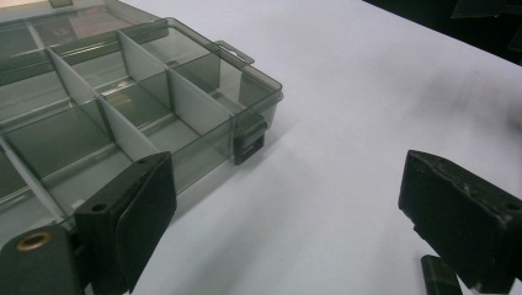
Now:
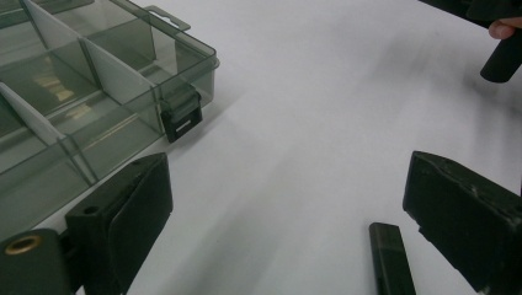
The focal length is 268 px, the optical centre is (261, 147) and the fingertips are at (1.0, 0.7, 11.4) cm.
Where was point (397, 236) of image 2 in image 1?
[450, 271]
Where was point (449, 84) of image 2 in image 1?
[492, 123]
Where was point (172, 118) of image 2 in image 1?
[243, 144]
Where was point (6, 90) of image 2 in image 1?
[113, 110]
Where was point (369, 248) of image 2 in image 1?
[422, 279]
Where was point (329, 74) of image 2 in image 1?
[374, 108]
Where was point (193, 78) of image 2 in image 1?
[263, 109]
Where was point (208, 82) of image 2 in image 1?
[271, 112]
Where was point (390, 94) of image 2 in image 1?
[433, 130]
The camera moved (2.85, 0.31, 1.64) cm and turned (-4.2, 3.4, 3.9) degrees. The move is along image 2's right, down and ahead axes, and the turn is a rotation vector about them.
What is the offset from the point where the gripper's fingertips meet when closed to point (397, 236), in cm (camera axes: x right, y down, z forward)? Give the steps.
Same point in image 1: (450, 271)
Lens distortion: small
Corrected for the turn = (450, 271) rotated by (4.2, -3.4, -3.9) degrees = (429, 232)
Parallax in x = 429 − 397 = 32 px
Pixels from centre = 429 − 261 = 168 px
Depth = (focal length × move right − pixels from centre × move ahead) / parallax = (268 × 2.85 − 168 × 1.64) / 32 = (763.8 − 275.52) / 32 = 488.28 / 32 = 15.3 cm
Right of the camera = (x − centre x) × depth / focal length = (397 − 261) × 15.3 / 268 = 7.8 cm
Down from the camera = (y − centre y) × depth / focal length = (236 − 147) × 15.3 / 268 = 5.1 cm
From the fingertips = (right, down, depth) − fingertips = (7.8, 5.1, 15.3) − (1.0, 0.7, 11.4) = (6.8, 4.4, 3.9) cm
Would the fingertips close on that exact spot? no
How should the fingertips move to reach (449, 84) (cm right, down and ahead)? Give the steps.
Same point in image 1: (492, 123)
Lens distortion: small
Corrected for the turn = (492, 123) rotated by (4.2, -3.4, -3.9) degrees = (465, 90)
Parallax in x = 465 − 449 = 16 px
Pixels from centre = 465 − 261 = 204 px
Depth = (focal length × move right − pixels from centre × move ahead) / parallax = (268 × 2.85 − 204 × 1.64) / 16 = (763.8 − 334.56) / 16 = 429.24 / 16 = 26.8 cm
Right of the camera ≈ 19.1 cm
Down from the camera ≈ -6.4 cm
From the fingertips = (right, down, depth) − fingertips = (19.1, -6.4, 26.8) − (1.0, 0.7, 11.4) = (18.1, -7.1, 15.4) cm
Would the fingertips close on that exact spot? no
